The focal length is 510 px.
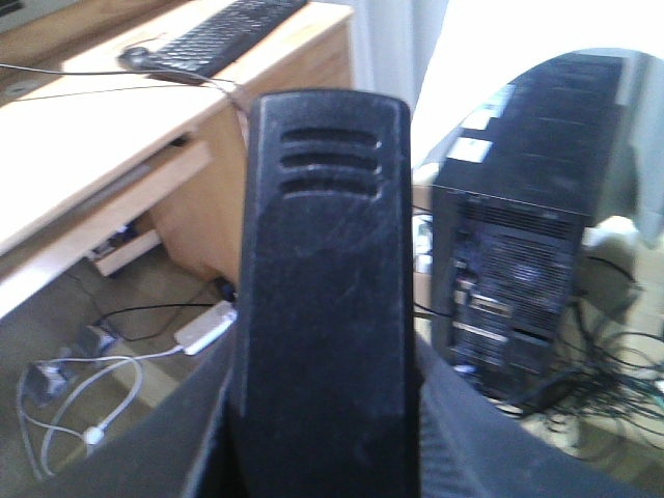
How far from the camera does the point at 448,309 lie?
106.5cm

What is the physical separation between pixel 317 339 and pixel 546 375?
1.094 metres

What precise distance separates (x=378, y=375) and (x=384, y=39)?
5.407 feet

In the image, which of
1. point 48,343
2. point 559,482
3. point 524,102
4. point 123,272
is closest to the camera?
point 559,482

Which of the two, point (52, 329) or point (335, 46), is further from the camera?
point (52, 329)

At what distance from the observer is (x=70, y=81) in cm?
102.6

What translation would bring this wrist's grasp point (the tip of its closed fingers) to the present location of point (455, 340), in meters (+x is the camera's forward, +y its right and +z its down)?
(0.934, 0.276, 0.209)

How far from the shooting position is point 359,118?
0.333 ft

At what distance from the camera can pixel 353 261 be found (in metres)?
0.097

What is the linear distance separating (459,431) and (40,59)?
128.4cm

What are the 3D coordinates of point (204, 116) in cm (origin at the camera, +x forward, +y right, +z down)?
(89.5, -20.1, -18.7)

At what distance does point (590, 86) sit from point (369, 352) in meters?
1.116

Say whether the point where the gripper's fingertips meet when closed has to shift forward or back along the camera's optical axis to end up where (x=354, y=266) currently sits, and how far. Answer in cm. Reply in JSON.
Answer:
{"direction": "back", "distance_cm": 2.3}

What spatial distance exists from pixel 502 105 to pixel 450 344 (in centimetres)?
49.8

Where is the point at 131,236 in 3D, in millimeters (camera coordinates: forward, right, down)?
(1639, -601, 38)

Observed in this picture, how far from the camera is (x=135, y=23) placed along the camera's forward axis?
1251mm

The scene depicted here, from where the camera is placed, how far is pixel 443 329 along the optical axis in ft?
3.550

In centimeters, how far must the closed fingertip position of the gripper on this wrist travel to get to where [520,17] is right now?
20.8

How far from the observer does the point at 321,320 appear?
94mm

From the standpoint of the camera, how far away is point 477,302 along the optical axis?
1.015 meters

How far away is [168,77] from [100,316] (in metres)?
0.852

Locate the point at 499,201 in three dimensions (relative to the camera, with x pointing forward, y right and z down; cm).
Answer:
(83.8, 29.0, -3.6)

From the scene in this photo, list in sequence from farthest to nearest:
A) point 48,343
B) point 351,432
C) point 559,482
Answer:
point 48,343, point 351,432, point 559,482

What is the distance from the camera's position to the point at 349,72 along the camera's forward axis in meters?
1.259

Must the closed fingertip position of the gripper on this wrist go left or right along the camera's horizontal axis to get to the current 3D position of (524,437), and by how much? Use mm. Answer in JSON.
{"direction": "right", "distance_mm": 29}

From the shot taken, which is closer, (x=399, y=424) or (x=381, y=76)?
(x=399, y=424)

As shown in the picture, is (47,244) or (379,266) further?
(47,244)
